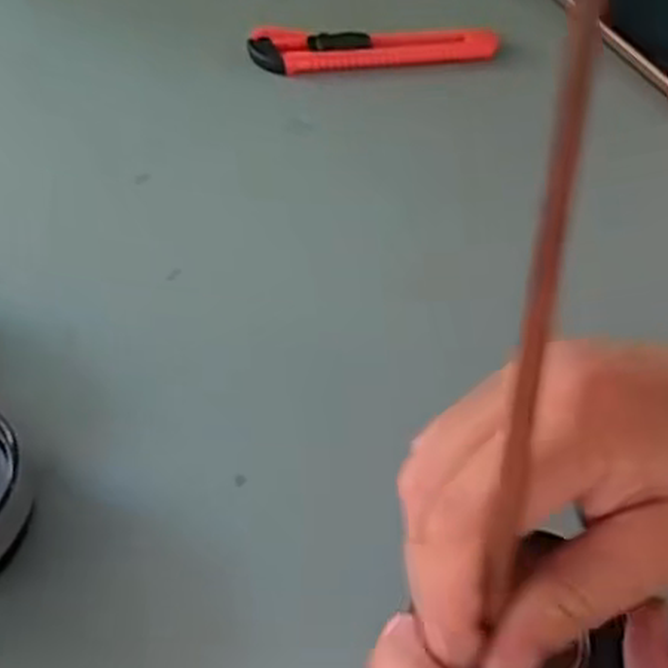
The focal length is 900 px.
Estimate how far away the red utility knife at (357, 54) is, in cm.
50.4
